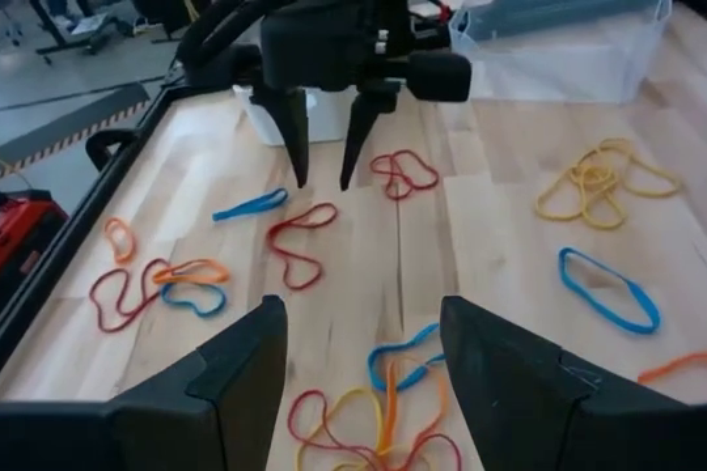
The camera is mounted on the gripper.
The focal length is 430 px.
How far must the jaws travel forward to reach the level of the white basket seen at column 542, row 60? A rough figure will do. About 38 cm along the axis.
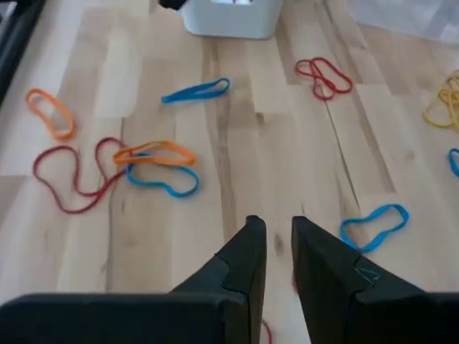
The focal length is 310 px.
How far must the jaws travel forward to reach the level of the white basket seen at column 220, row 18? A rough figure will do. About 34 cm along the axis.
